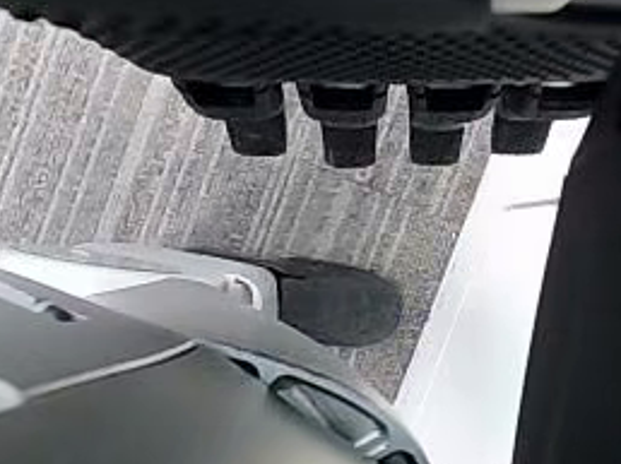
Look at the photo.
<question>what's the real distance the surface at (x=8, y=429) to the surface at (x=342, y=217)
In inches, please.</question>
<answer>19.3 in</answer>
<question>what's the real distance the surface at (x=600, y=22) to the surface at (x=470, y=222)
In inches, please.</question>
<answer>20.8 in</answer>
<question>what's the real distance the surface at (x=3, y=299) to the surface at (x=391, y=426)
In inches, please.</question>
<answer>3.1 in</answer>
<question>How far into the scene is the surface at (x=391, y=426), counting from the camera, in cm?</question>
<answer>15.1 cm</answer>
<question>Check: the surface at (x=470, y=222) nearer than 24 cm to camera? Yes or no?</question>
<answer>no</answer>
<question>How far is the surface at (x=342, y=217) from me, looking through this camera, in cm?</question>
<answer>58.6 cm</answer>
